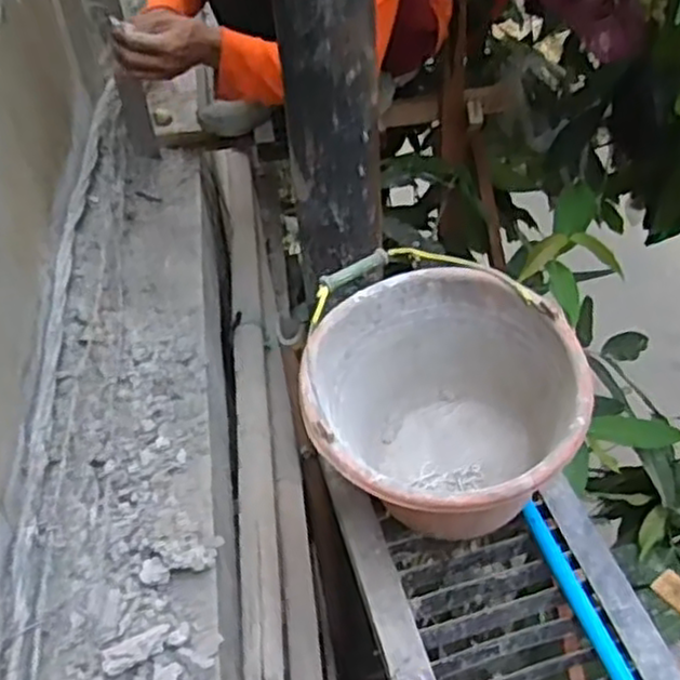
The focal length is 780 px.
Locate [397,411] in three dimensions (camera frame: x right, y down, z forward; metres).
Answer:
(0.074, 0.087, 0.939)

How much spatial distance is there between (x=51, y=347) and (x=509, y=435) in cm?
63.6

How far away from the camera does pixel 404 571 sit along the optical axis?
2.651ft

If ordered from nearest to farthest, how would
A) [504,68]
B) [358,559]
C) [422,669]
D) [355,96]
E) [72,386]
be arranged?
1. [422,669]
2. [358,559]
3. [355,96]
4. [72,386]
5. [504,68]

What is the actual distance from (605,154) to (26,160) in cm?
153.7

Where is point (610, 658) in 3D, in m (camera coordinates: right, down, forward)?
(0.263, 0.309, 0.717)

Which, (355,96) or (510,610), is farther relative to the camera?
(355,96)

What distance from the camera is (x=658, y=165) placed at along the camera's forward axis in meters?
1.73

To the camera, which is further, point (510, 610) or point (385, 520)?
point (385, 520)

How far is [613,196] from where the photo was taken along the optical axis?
7.610 ft

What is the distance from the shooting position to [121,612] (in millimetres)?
900

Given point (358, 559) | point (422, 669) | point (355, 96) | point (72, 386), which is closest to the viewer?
point (422, 669)

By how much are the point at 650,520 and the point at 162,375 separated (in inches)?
40.38

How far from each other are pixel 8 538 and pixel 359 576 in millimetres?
373

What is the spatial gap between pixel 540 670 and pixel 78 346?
29.85 inches

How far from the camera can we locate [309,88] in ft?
2.97

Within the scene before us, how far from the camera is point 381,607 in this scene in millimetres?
788

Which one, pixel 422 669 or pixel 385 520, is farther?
pixel 385 520

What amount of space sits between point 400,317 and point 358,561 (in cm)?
26.8

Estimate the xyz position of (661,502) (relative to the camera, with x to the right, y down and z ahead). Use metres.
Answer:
(0.671, 0.337, 1.540)

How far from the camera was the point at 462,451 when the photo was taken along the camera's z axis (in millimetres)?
911

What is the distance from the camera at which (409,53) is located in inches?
60.69

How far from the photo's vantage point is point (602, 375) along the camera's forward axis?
1.81 m
